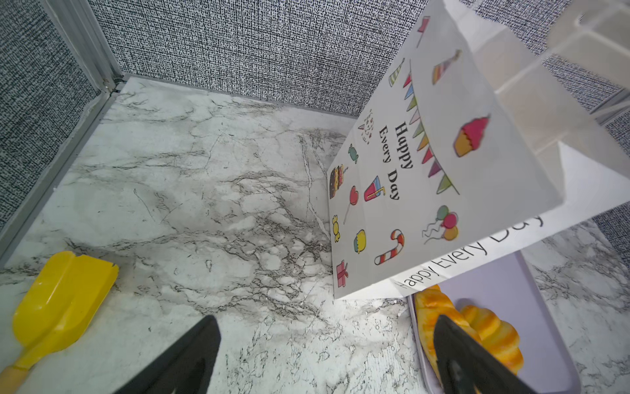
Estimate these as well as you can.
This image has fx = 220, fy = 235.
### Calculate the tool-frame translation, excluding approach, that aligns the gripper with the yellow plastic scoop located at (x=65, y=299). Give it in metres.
It's 0.276 m left and 0.104 m down in the gripper's frame.

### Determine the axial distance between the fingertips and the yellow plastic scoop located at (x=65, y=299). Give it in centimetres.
Around 10.9 cm forward.

